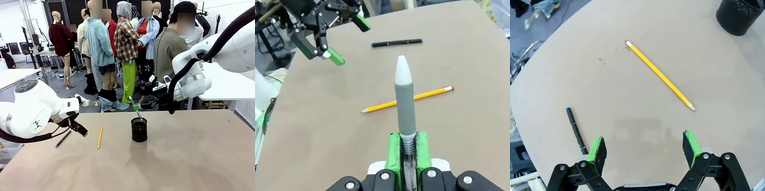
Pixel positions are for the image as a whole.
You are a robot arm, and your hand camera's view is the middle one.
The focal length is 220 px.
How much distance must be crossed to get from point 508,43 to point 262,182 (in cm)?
61.9

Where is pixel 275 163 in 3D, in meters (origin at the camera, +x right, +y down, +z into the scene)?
(-0.213, 0.132, 0.380)

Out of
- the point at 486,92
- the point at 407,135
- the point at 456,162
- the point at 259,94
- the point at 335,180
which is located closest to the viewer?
the point at 407,135

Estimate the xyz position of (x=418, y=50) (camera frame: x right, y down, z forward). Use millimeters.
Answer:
(84, -106, 500)

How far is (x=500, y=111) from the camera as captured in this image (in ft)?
1.107

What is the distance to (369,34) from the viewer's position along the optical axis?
1.988 ft

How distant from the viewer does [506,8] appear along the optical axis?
2021 mm

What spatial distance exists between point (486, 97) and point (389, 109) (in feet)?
0.598

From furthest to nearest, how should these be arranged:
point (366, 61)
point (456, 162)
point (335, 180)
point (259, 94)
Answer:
point (259, 94)
point (366, 61)
point (335, 180)
point (456, 162)

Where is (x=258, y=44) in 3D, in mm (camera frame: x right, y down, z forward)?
(-2014, -811, 3049)

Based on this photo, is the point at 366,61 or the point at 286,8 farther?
the point at 366,61

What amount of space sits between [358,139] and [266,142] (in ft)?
0.734

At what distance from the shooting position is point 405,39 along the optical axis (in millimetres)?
548

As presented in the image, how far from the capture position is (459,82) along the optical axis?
404mm

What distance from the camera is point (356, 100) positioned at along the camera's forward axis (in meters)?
0.441

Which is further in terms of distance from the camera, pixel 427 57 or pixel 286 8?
pixel 427 57

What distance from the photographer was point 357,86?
469 millimetres

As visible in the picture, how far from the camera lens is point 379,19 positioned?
2.144 feet

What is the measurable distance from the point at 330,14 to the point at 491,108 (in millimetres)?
329

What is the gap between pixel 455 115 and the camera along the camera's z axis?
357 millimetres

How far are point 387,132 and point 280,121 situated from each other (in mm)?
256

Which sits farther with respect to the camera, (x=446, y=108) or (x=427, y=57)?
(x=427, y=57)

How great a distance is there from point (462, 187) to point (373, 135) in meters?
0.298
